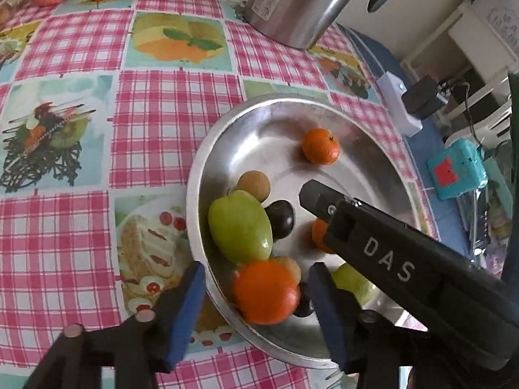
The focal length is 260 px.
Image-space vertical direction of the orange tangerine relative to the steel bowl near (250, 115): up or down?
down

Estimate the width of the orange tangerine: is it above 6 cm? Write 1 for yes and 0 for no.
0

